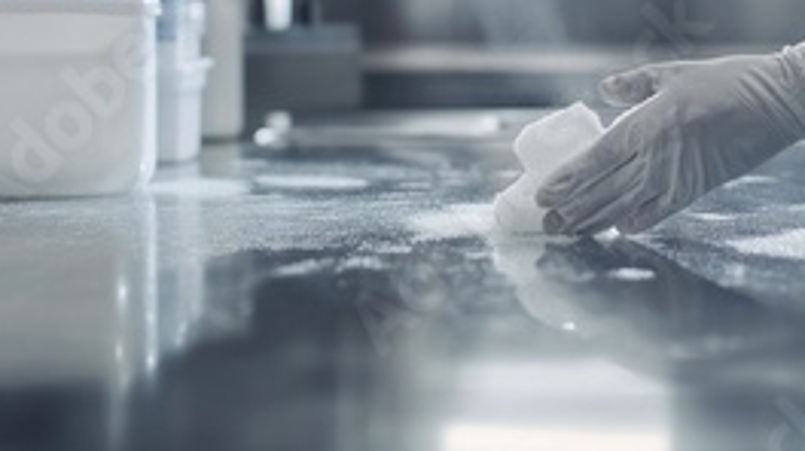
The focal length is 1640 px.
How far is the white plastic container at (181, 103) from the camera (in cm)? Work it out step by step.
Edges: (174, 44), (171, 163)
Real span: about 12.7 cm
Apparent span = sqrt((174 - 171)^2 + (163 - 44)^2) = 119 px
Distance from the camera = focal length * real span / apparent span = 1640 * 12.7 / 119 = 175.0 cm
